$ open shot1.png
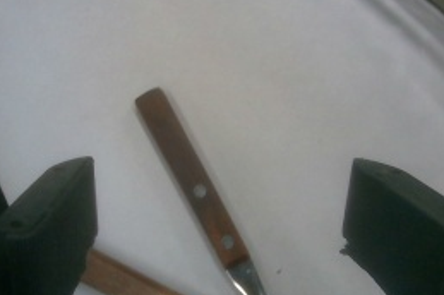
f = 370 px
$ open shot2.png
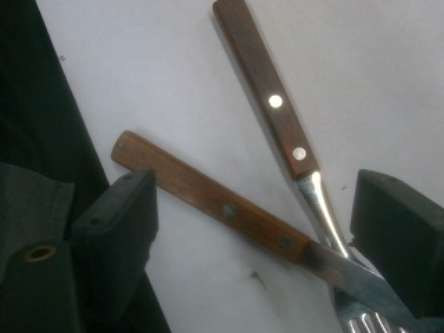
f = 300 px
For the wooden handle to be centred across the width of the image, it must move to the right.
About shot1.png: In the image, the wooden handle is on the left.
